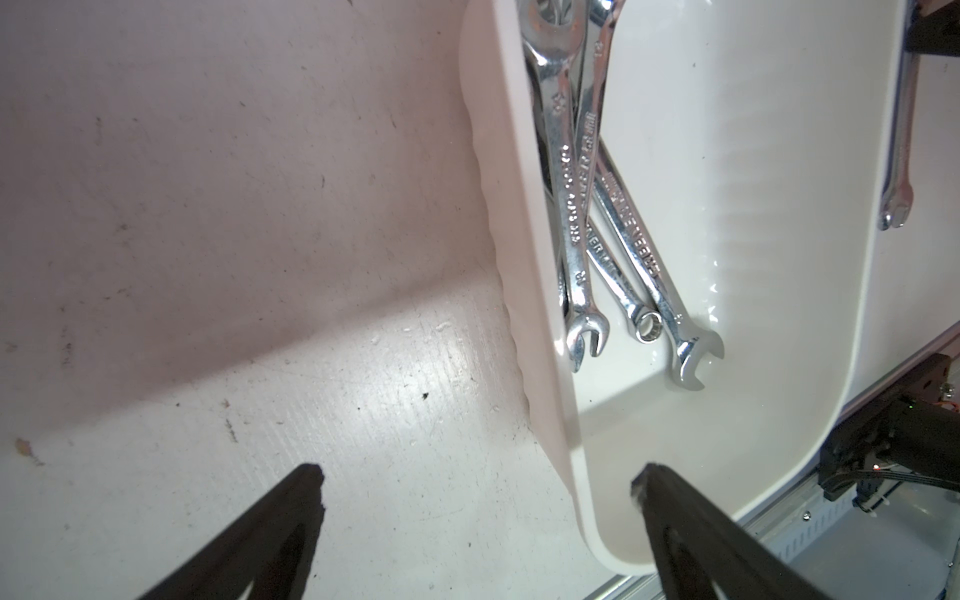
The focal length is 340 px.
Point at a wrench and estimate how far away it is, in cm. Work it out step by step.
Location: (695, 340)
Edges: (612, 161), (698, 362)
Apparent size = sqrt((698 - 612)^2 + (362 - 161)^2) = 219 px
Physical size: about 12.6 cm
Distance from the camera = focal length * physical size / apparent size = 340 * 12.6 / 219 = 19.6 cm
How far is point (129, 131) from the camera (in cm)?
10.4
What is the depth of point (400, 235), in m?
0.139
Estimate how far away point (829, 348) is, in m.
0.168
